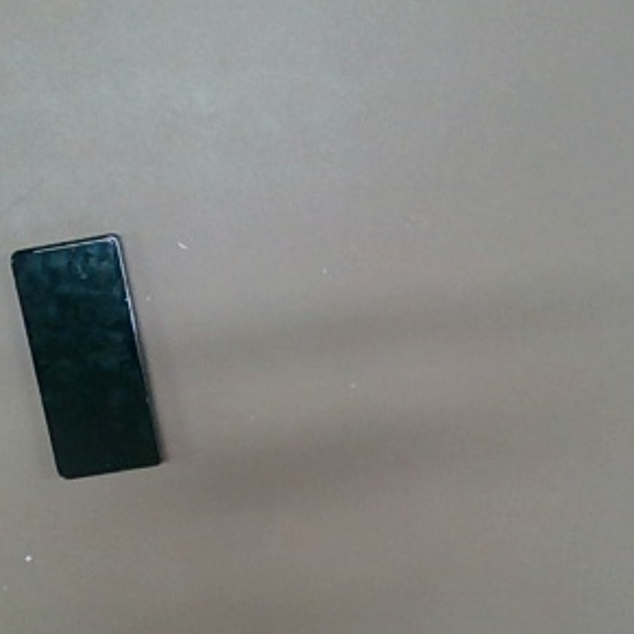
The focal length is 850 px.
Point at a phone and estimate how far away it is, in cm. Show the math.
Pixel: (72, 284)
Opposite edges: (63, 242), (109, 470)
Size in the image = sqrt((109 - 63)^2 + (470 - 242)^2) = 233 px
Actual size ≈ 15.8 cm
Distance from the camera = focal length * actual size / size in the image = 850 * 15.8 / 233 = 57.6 cm
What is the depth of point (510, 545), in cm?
60.5
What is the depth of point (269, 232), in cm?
55.4
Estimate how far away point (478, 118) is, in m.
0.542
